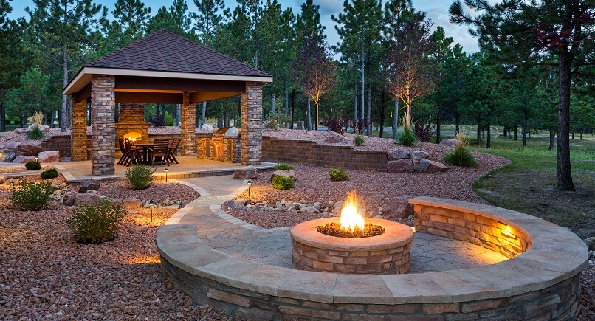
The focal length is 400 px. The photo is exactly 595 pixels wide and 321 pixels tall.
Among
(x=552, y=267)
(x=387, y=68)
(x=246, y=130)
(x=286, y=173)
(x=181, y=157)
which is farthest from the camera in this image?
(x=387, y=68)

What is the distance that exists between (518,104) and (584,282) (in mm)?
27755

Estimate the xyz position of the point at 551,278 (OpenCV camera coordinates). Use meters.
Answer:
(1.90, 0.88, 3.05)

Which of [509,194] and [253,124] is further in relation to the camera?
[253,124]

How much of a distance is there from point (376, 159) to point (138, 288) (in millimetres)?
9360

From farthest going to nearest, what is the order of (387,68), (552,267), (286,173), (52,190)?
(387,68) > (286,173) > (52,190) > (552,267)

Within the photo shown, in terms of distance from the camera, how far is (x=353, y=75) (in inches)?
1208

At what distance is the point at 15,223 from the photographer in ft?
19.1

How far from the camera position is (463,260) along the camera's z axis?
457 cm

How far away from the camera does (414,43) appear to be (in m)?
22.4

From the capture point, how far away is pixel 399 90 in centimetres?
2078

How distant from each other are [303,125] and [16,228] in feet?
110

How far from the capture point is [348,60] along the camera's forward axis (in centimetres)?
3480

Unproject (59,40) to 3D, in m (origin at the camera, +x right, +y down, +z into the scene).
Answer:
(-14.22, -7.19, 23.31)

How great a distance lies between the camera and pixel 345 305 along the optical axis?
280 centimetres

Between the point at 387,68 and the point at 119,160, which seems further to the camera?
the point at 387,68

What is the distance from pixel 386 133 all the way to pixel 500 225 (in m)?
33.0

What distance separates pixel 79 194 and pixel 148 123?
8.68m

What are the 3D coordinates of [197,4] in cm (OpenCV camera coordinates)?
(-822, -1279, 3240)

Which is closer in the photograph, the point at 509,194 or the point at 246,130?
the point at 509,194

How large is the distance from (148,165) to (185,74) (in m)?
3.43

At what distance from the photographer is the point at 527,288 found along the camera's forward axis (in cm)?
293

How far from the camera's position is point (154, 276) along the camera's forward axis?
405 centimetres
